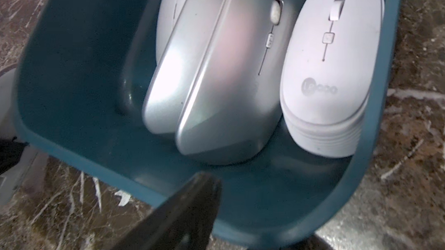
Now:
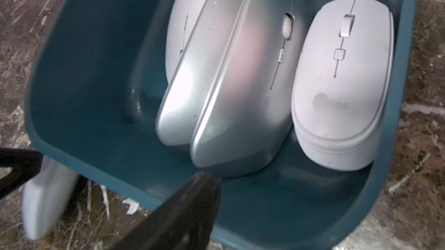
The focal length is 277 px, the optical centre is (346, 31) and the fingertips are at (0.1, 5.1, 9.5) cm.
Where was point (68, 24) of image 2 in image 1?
[54, 16]
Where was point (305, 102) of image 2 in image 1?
[294, 87]
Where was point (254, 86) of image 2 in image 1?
[241, 72]
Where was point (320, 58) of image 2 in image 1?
[309, 42]
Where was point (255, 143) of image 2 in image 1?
[243, 130]
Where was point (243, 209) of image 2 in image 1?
[230, 197]
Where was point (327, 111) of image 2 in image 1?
[316, 96]
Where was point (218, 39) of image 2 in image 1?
[204, 25]
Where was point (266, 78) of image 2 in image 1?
[254, 64]
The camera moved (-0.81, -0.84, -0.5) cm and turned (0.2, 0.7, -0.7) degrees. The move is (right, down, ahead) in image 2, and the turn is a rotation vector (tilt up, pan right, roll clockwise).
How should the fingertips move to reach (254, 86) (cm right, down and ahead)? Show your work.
Match in image 1: (241, 72)
Lens distortion: small
With the camera's turn undone = (241, 72) rotated by (-0.2, -0.7, 0.7) degrees = (237, 72)
Shift in x = 237 - 254 = -17 px
Pixels from centre = 237 - 346 = -109 px
Depth = (focal length · move right - pixels from centre · move ahead) / shift = (277 · (-0.81) - (-109) · (-0.5)) / (-17) = (-224.37 - 54.5) / (-17) = -278.87 / (-17) = 16.4 cm
Right of the camera ≈ -5.5 cm
Down from the camera ≈ 3.0 cm
Offset = (right, down, depth) - fingertips = (-5.5, 3.0, 16.4) - (0.1, 5.1, 9.5) = (-5.6, -2.1, 6.9) cm
Between the fingers? no
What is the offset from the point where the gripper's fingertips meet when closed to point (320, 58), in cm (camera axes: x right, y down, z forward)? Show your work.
Match in image 1: (309, 42)
Lens distortion: small
With the camera's turn undone = (309, 42) rotated by (-0.2, -0.7, 0.7) degrees = (305, 43)
Shift in x = 305 - 320 = -15 px
Pixels from centre = 305 - 346 = -41 px
Depth = (focal length · move right - pixels from centre · move ahead) / shift = (277 · (-0.81) - (-41) · (-0.5)) / (-15) = (-224.37 - 20.5) / (-15) = -244.87 / (-15) = 16.3 cm
Right of the camera = (x - centre x) · depth / focal length = (320 - 346) · 16.3 / 277 = -1.5 cm
Down from the camera = (y - centre y) · depth / focal length = (58 - 31) · 16.3 / 277 = 1.6 cm
Offset = (right, down, depth) - fingertips = (-1.5, 1.6, 16.3) - (0.1, 5.1, 9.5) = (-1.6, -3.5, 6.8) cm
Between the fingers? no
